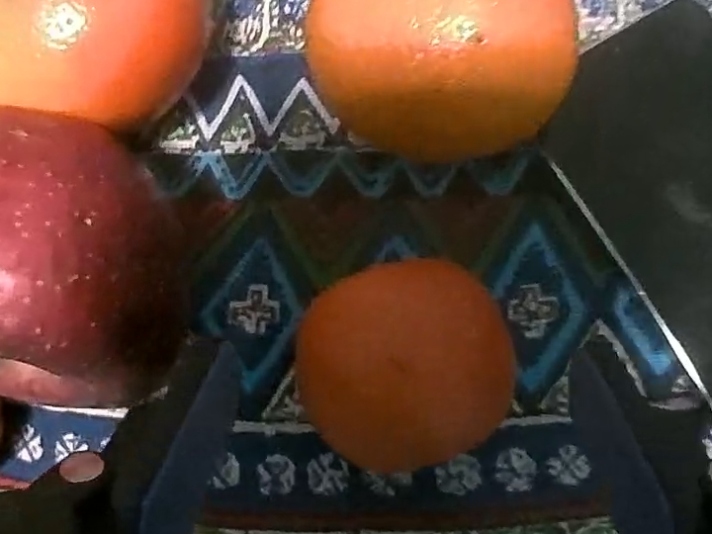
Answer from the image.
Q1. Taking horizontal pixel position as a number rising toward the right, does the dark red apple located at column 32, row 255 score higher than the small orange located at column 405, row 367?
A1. no

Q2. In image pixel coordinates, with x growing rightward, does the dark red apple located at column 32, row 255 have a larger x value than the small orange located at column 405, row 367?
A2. no

